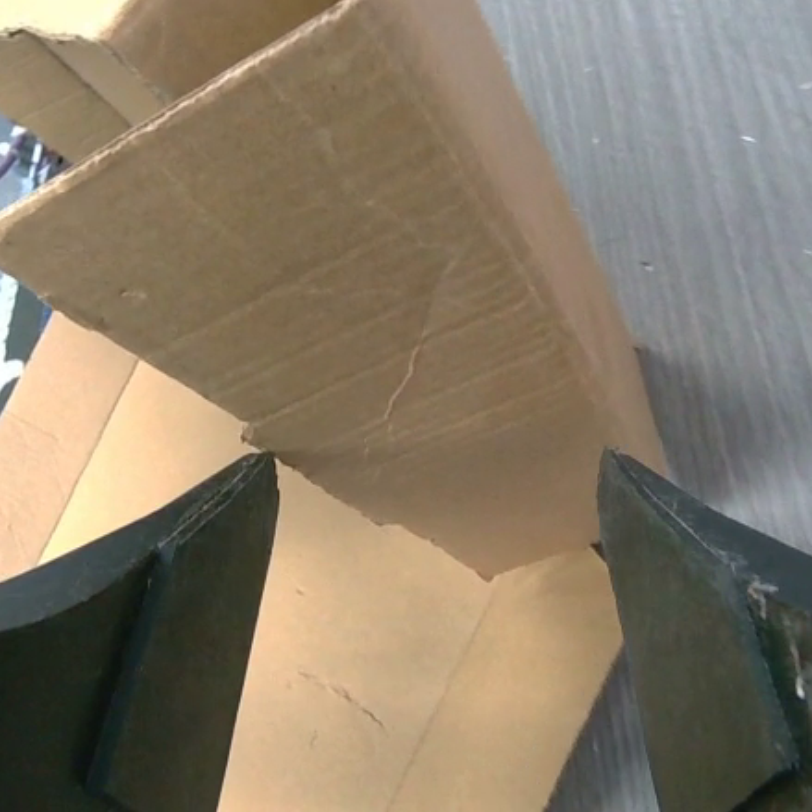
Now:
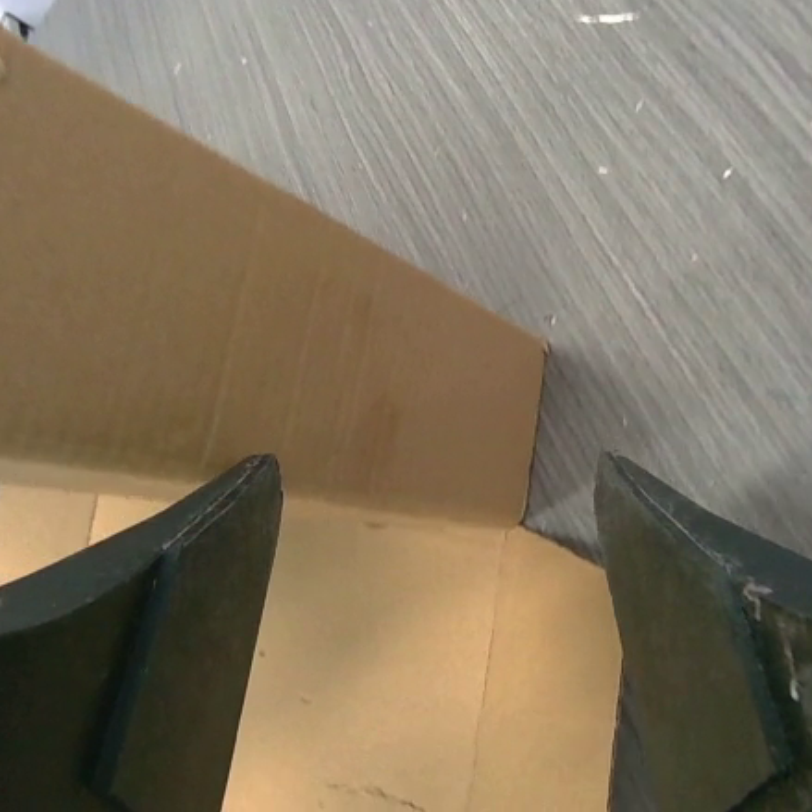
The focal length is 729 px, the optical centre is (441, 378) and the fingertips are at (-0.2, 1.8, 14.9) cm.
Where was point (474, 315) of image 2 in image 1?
[576, 244]
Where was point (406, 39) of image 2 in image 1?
out of view
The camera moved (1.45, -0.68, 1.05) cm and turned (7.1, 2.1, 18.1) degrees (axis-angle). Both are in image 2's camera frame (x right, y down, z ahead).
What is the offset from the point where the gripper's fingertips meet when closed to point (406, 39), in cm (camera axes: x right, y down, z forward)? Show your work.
Match in image 1: out of view, so can't triangulate
Estimated depth ≈ 32.2 cm
Right of the camera = (x − centre x) × depth / focal length = (406 − 441) × 32.2 / 729 = -1.5 cm
Down from the camera = (y − centre y) × depth / focal length = (39 − 378) × 32.2 / 729 = -15.0 cm
From the fingertips = (right, down, depth) − fingertips = (-1.5, -15.0, 32.2) − (-0.2, 1.8, 14.9) = (-1.3, -16.8, 17.3) cm
Between the fingers? no
